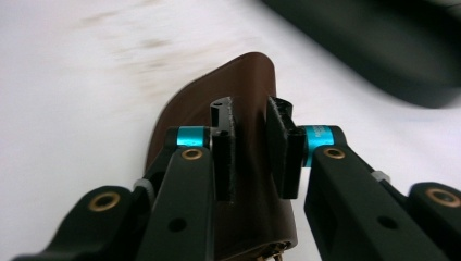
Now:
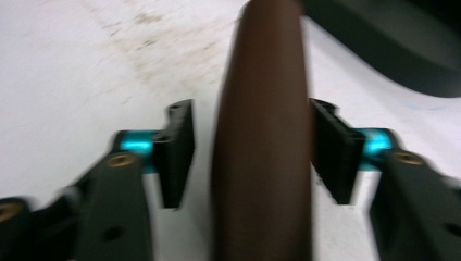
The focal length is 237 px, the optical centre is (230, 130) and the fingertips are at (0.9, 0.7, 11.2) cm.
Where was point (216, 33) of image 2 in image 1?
[217, 54]
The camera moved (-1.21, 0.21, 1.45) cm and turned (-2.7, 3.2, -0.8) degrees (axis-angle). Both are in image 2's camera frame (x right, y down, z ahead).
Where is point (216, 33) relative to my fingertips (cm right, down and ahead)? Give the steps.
In image 1: (217, 54)
Lens distortion: small, but the point shifts too little to triangulate reliably
Depth by eye ≈ 20.7 cm
Right of the camera = (x - centre x) × depth / focal length = (216 - 230) × 20.7 / 237 = -1.2 cm
Down from the camera = (y - centre y) × depth / focal length = (33 - 130) × 20.7 / 237 = -8.5 cm
From the fingertips = (right, down, depth) - fingertips = (-1.2, -8.5, 20.7) - (0.9, 0.7, 11.2) = (-2.1, -9.2, 9.5) cm
Between the fingers? no
